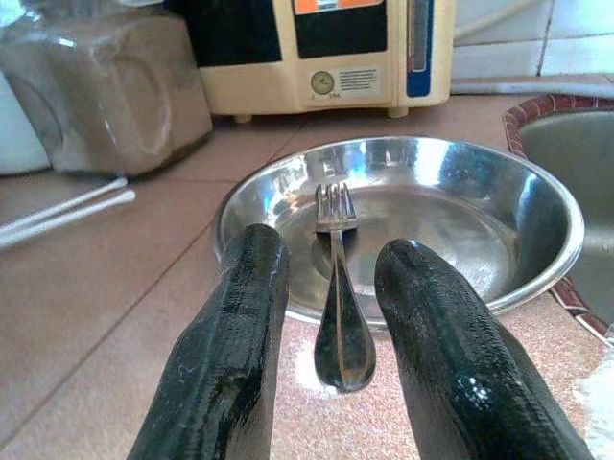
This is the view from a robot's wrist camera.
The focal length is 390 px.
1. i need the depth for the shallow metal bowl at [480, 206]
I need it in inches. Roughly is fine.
Roughly 8 in.
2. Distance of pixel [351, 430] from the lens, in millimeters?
Roughly 129 mm.
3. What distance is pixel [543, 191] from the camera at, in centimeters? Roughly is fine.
Roughly 18 cm.
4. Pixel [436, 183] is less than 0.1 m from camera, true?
No.
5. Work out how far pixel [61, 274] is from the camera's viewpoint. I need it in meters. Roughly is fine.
Roughly 0.22 m.
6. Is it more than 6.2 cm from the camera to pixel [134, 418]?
Yes.
